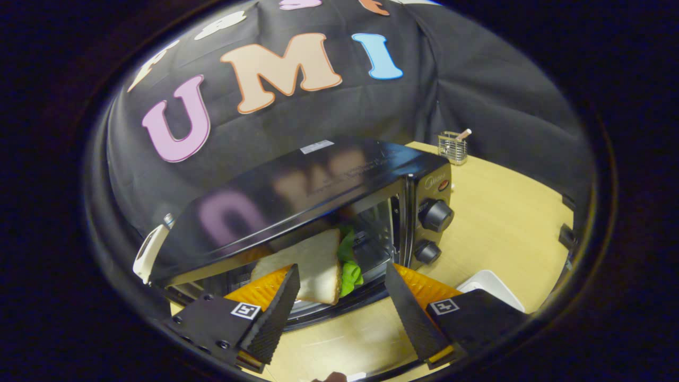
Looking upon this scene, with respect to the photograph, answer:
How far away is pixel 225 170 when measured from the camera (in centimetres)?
46.6

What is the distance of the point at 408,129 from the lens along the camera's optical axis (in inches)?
26.24

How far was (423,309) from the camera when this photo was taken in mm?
65

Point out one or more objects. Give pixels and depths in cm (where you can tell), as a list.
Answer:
- table [504, 223]
- wire holder [452, 147]
- knobs [435, 216]: 14.1 cm
- lowered door [318, 313]: 17.4 cm
- sandwich [313, 265]
- white tray [490, 286]

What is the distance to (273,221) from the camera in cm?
10.7

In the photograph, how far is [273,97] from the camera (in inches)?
16.25

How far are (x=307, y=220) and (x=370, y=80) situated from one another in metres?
0.655

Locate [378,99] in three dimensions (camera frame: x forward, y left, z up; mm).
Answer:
(546, -131, 425)

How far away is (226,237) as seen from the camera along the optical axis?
3.99 inches

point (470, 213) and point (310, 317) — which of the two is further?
point (470, 213)

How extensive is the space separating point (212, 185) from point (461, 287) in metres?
0.705

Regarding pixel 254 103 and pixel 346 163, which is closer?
pixel 346 163

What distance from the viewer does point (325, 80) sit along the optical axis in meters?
0.446

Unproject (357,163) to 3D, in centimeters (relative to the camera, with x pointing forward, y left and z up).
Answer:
(15.7, -1.3, 3.7)

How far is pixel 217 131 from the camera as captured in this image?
0.394m

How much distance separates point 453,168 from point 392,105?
0.364 metres

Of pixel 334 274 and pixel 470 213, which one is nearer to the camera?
pixel 334 274

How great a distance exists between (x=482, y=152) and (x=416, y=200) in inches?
38.06
